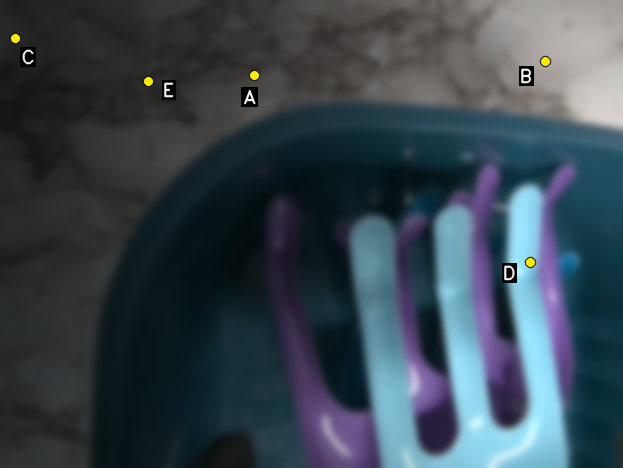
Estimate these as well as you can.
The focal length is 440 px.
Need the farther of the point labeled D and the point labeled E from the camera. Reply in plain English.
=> The point labeled E.
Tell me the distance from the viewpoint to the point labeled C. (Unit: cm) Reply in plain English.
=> Roughly 15.1 centimeters from the viewpoint.
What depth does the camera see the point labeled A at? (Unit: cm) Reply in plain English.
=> I'd estimate 15.7 centimeters.
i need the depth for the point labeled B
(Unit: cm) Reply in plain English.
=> Approximately 16.7 centimeters.
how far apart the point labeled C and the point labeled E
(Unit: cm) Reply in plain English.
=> About 3.4 centimeters, straight-line.
